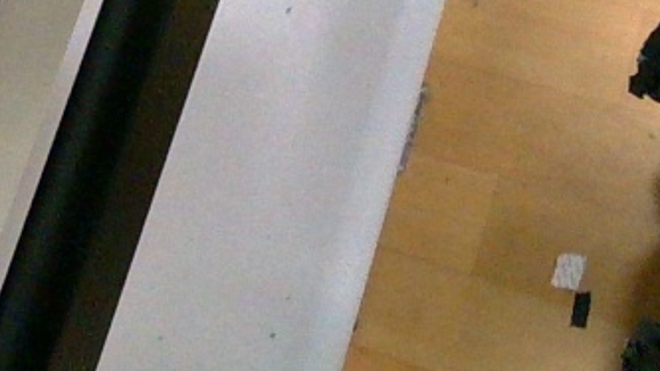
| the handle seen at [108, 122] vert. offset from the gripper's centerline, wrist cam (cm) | up 3.1 |
